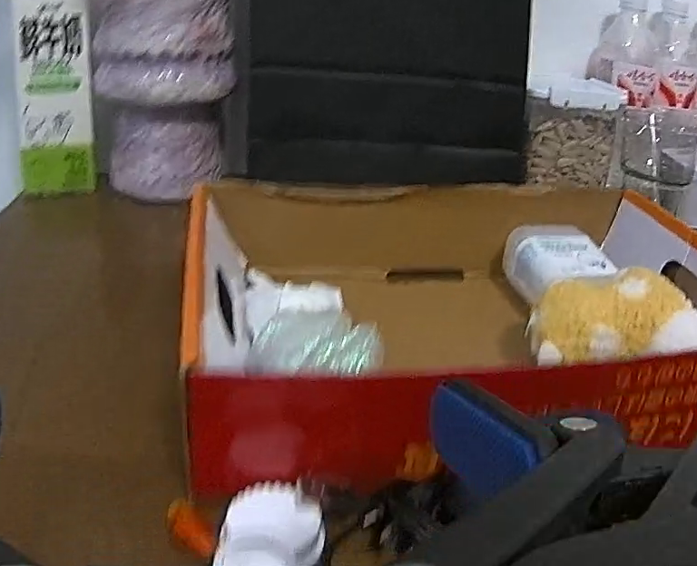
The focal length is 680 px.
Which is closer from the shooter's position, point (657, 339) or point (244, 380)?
point (244, 380)

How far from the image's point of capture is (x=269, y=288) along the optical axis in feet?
1.322

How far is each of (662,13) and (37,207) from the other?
0.695 meters

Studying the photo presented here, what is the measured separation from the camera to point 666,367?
11.05 inches

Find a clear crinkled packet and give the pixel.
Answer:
(319, 346)

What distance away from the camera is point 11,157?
683mm

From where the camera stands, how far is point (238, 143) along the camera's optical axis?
66.3cm

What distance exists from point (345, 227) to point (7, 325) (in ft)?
0.774

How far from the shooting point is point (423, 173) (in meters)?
0.617

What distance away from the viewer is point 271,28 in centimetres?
55.3

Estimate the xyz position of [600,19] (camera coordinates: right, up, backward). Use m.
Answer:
(0.292, 0.280, -0.680)

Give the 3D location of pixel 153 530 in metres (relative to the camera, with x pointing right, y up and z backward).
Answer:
(-0.076, -0.104, -0.259)

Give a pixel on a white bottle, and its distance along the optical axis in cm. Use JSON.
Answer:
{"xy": [554, 260], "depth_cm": 43.2}

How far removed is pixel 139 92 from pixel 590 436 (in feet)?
1.745

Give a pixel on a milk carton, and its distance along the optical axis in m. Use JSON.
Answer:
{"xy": [53, 74], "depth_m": 0.560}

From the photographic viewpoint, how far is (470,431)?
0.418 ft

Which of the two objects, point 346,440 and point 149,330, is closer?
point 346,440

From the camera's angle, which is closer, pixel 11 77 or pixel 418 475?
pixel 418 475

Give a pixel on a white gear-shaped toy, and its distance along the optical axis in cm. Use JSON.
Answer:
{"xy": [273, 528], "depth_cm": 24.6}

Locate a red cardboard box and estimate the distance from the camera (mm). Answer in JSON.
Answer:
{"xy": [374, 420], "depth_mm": 262}

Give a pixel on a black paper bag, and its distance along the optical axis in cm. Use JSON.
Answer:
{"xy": [391, 20], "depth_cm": 56.1}

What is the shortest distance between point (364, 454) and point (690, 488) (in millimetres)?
199

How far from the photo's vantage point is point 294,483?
0.272m
